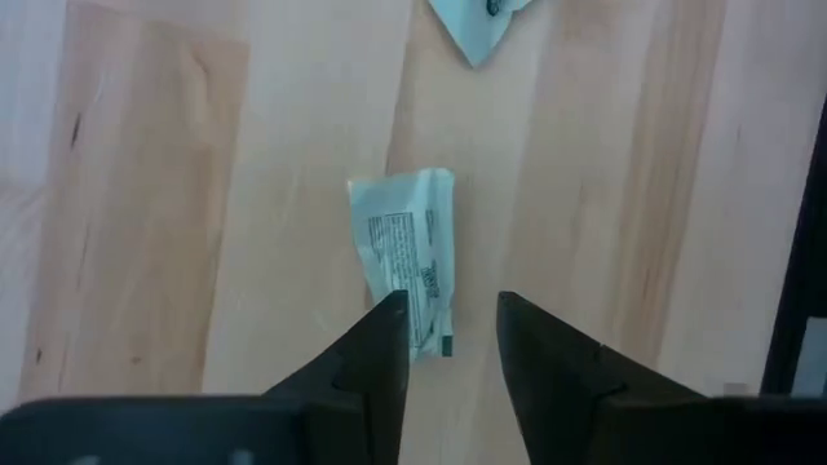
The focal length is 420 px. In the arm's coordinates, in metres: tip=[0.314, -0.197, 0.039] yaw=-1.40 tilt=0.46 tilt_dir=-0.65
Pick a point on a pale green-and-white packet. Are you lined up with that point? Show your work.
Pale green-and-white packet: pixel (403, 202)
Where the gripper would land: (422, 293)
Error right in the picture ≈ -0.006 m
Error up in the picture ≈ 0.028 m
Picture right, in the arm's axes = (cos(yaw), sin(yaw)) = (cos(-1.40), sin(-1.40)) = (0.170, -0.985)
Picture up, in the arm's axes = (-sin(yaw), cos(yaw)) = (0.985, 0.170)
Move = error right * picture right + error up * picture up = -0.006 * (0.170, -0.985) + 0.028 * (0.985, 0.170) = (0.027, 0.011) m
Goal = tip + move = (0.314, -0.197) + (0.027, 0.011) = (0.341, -0.186) m
Length of the move = sqrt(0.027^2 + 0.011^2) = 0.029 m
Lined up (within 0.02 m)? 0.029 >= 0.02, so no
